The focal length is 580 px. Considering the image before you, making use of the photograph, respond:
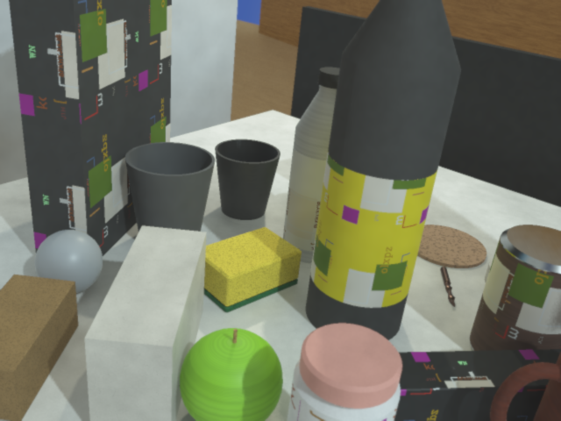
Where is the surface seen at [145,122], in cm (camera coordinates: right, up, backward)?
(-14.4, 9.4, -62.0)

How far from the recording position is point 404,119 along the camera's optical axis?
40.7cm

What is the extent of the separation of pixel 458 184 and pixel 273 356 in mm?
537

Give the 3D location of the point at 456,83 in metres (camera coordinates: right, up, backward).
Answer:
(0.126, 0.091, -0.417)

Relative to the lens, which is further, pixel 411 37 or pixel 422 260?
pixel 422 260

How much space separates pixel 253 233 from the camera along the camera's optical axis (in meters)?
0.574

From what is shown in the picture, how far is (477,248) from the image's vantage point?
2.181 ft

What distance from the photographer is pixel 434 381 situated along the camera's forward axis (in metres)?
0.404

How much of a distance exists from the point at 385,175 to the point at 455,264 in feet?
0.803

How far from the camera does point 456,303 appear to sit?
56.8cm

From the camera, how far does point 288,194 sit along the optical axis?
0.600m

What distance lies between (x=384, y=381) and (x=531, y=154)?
684 millimetres

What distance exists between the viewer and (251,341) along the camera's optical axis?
391 millimetres

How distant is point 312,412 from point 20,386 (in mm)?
203

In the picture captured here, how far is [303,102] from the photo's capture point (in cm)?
111.6

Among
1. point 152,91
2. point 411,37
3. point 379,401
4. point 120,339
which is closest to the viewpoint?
point 379,401

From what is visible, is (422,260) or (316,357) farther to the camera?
(422,260)

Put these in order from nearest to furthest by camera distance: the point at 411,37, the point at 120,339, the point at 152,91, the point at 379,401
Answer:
the point at 379,401, the point at 120,339, the point at 411,37, the point at 152,91

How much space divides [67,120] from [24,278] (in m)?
0.135

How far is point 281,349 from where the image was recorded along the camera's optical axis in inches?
19.03

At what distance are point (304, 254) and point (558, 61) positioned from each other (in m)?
0.494

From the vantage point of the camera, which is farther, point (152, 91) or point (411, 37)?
point (152, 91)

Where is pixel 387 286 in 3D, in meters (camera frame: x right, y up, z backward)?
(0.087, -0.062, -0.473)
